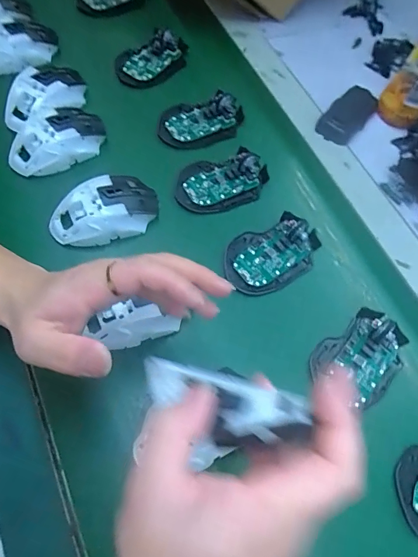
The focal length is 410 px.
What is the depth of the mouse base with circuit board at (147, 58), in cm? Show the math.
Opposite edges: (120, 82), (182, 40)
Real span ≈ 10.6 cm
Span in the image = sqrt((182 - 120)^2 + (82 - 40)^2) = 75 px
Distance = focal length * real span / span in the image = 410 * 10.6 / 75 = 57.9 cm
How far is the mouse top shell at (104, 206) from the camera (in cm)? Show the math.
Opposite edges: (48, 227), (157, 196)
Real span ≈ 12.2 cm
Span in the image = sqrt((157 - 48)^2 + (227 - 196)^2) = 113 px
Distance = focal length * real span / span in the image = 410 * 12.2 / 113 = 44.3 cm
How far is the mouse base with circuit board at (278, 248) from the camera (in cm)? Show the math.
Opposite edges: (225, 277), (315, 230)
Real span ≈ 11.4 cm
Span in the image = sqrt((315 - 225)^2 + (277 - 230)^2) = 102 px
Distance = focal length * real span / span in the image = 410 * 11.4 / 102 = 45.8 cm
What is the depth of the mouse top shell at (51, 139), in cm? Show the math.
Opposite edges: (7, 162), (102, 122)
Real span ≈ 12.1 cm
Span in the image = sqrt((102 - 7)^2 + (162 - 122)^2) = 103 px
Distance = focal length * real span / span in the image = 410 * 12.1 / 103 = 48.2 cm
